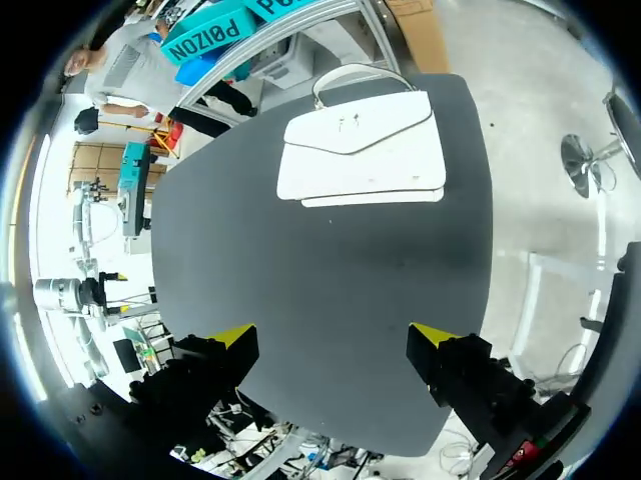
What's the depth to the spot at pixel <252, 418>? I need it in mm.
1013 millimeters
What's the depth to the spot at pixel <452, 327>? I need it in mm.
225 millimeters
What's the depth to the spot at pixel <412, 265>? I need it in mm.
250 millimeters
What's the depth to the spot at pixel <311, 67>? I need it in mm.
950 millimeters
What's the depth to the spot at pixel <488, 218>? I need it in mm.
201 millimeters
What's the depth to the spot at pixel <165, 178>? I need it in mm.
633 millimeters
